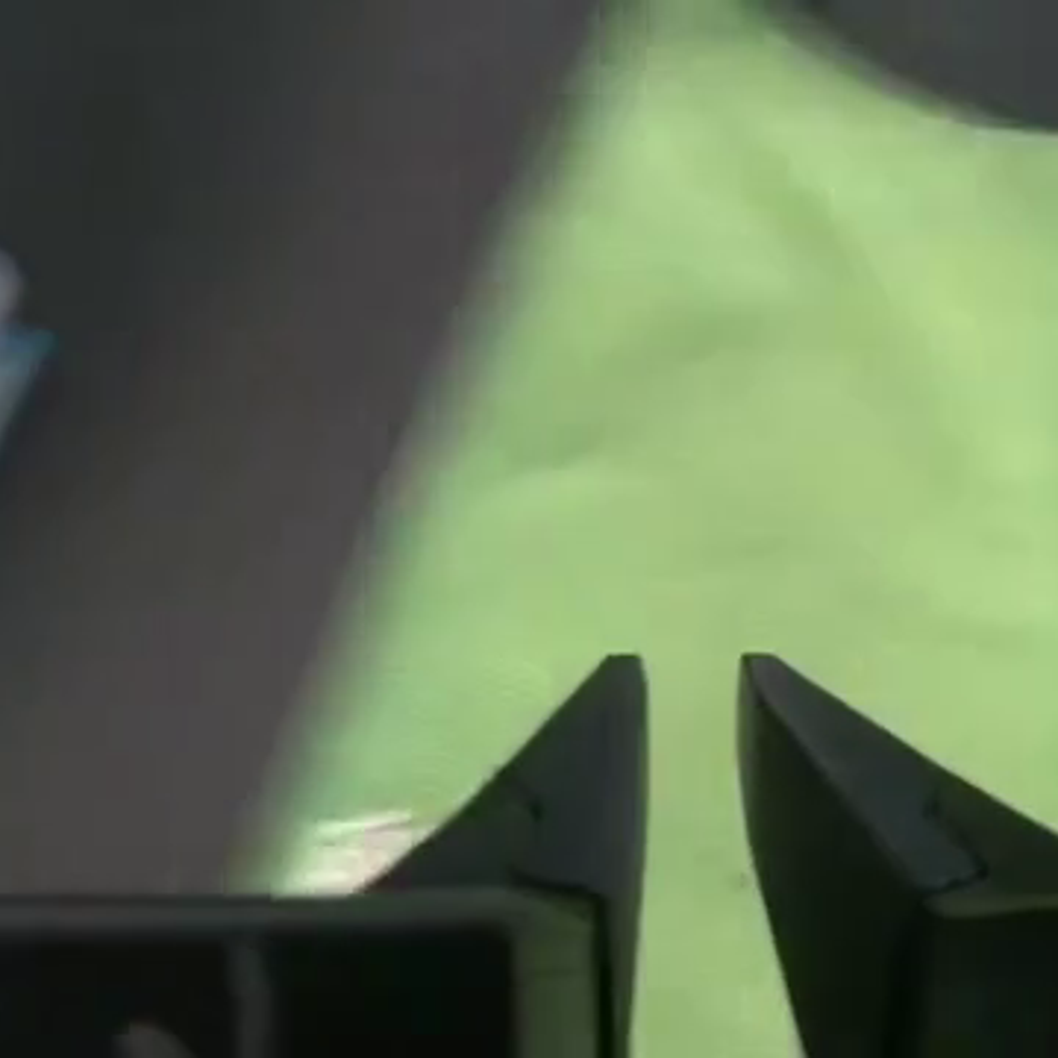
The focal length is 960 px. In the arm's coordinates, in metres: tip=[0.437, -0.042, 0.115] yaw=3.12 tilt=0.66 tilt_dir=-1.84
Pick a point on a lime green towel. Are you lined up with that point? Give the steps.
Lime green towel: pixel (818, 436)
Spot straight below the gripper: (559, 763)
Offset right in the picture ≈ 0.066 m
Offset up in the picture ≈ 0.083 m
Picture right, in the arm's axes = (cos(yaw), sin(yaw)) = (cos(3.12), sin(3.12)) = (-1.000, 0.022)
Picture up, in the arm's axes = (-sin(yaw), cos(yaw)) = (-0.022, -1.000)
Move = offset right · picture right + offset up · picture up = 0.066 · (-1.000, 0.022) + 0.083 · (-0.022, -1.000) = (-0.068, -0.082) m
New position = tip + move = (0.437, -0.042) + (-0.068, -0.082) = (0.369, -0.124) m
Distance to move = √((-0.068)² + (-0.082)²) = 0.107 m
Lined up (within 0.02 m)? 0.107 ≥ 0.02, so no
